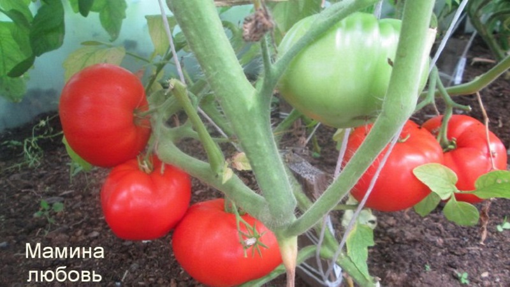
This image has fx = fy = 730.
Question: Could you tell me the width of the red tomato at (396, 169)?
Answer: Best guess: 8.5cm.

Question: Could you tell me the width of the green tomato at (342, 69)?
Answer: Best guess: 8.6cm.

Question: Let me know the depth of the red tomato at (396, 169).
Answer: It's roughly 63.7cm from the lens.

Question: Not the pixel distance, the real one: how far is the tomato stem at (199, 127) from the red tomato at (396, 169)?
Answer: Roughly 20.5cm in a straight line.

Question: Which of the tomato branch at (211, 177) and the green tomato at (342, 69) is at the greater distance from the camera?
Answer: That would be the tomato branch.

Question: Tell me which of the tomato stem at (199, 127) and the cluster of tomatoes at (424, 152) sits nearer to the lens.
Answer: That would be the tomato stem.

